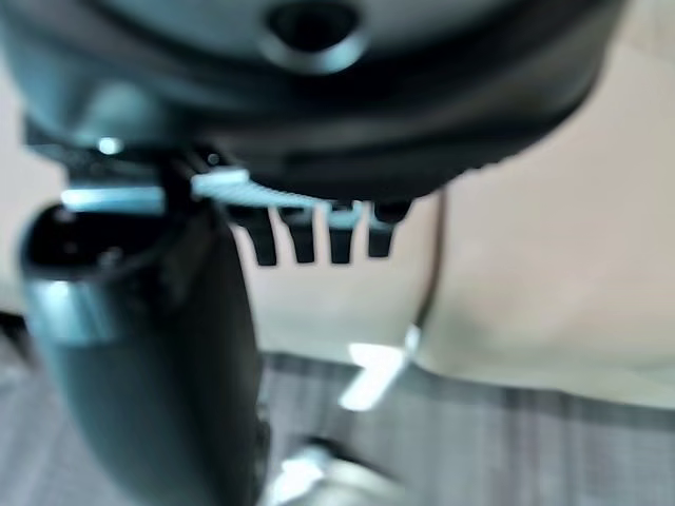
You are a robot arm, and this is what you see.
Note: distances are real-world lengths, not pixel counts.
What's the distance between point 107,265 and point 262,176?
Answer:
approximately 4 cm
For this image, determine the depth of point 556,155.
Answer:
approximately 26 cm
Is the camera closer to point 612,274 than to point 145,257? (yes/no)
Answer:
no
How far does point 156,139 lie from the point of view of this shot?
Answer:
approximately 5 cm
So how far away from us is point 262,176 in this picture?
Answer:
approximately 7 cm
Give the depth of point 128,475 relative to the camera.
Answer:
approximately 8 cm
